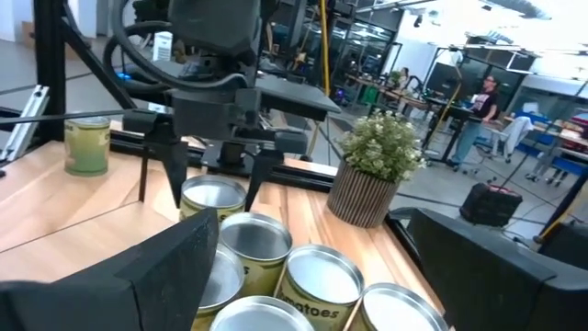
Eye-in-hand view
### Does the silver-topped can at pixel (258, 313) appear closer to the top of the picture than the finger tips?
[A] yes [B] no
B

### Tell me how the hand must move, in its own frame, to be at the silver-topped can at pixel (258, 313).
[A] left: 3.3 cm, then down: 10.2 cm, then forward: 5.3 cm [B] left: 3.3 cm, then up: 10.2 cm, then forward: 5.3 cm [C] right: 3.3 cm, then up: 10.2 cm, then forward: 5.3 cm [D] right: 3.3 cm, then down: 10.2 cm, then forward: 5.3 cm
A

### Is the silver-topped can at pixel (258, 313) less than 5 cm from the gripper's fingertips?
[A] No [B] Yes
A

